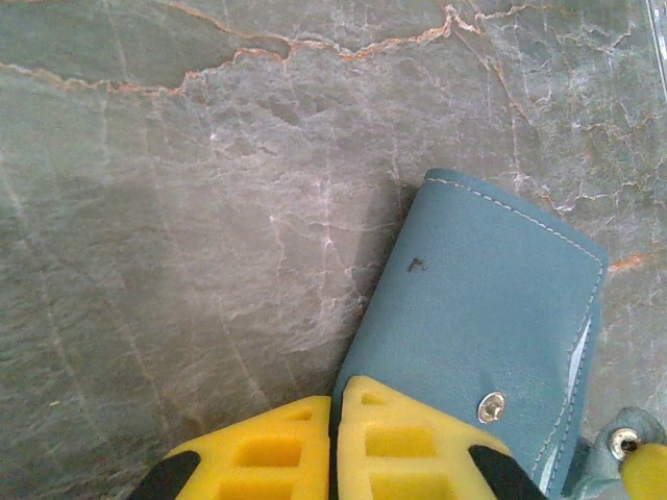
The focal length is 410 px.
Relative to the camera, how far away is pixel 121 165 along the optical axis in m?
0.074

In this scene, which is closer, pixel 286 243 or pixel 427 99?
pixel 286 243

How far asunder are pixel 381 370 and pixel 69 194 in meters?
0.072

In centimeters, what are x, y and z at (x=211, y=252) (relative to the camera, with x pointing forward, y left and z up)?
(8.3, 2.4, 0.0)

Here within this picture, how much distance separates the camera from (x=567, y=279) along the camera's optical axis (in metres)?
0.109

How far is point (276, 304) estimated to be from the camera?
0.296 feet

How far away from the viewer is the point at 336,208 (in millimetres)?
97

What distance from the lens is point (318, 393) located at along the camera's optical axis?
0.315 feet

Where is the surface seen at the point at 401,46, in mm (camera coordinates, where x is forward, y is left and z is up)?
(107, -19, 54)

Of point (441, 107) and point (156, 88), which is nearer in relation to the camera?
point (156, 88)

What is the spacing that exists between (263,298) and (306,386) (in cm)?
2.4

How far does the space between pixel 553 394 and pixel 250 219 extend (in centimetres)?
9.4

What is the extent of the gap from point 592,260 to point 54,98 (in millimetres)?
130

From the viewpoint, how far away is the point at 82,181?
7.1cm

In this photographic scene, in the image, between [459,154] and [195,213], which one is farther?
[459,154]

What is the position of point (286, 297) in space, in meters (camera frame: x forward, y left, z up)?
(0.091, 0.009, -0.010)

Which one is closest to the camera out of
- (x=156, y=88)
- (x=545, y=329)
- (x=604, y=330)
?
(x=156, y=88)

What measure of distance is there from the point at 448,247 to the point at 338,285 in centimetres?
2.8

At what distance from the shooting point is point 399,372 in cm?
9.6

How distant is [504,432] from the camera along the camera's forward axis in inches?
4.18

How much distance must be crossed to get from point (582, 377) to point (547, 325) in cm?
2.3

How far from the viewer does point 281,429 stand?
0.073 m

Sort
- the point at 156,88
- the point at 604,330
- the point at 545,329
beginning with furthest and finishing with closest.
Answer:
the point at 604,330 > the point at 545,329 > the point at 156,88
